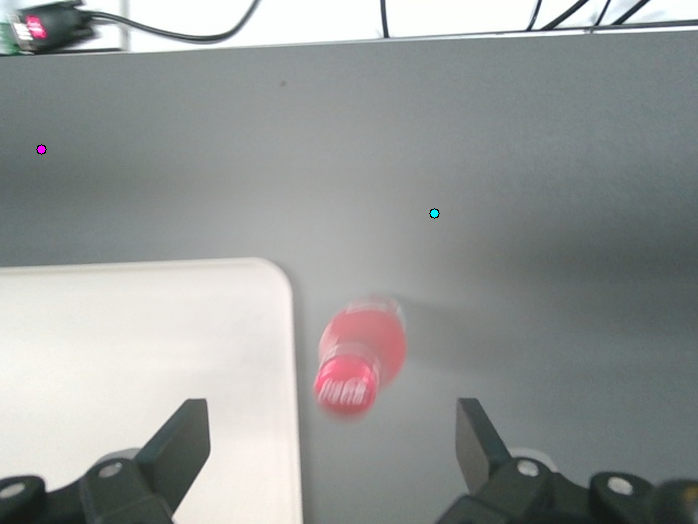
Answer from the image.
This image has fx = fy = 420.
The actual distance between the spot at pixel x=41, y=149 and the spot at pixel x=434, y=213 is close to 0.35 m.
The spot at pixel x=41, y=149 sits 0.37 m from the camera.
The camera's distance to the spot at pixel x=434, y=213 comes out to 0.35 m.
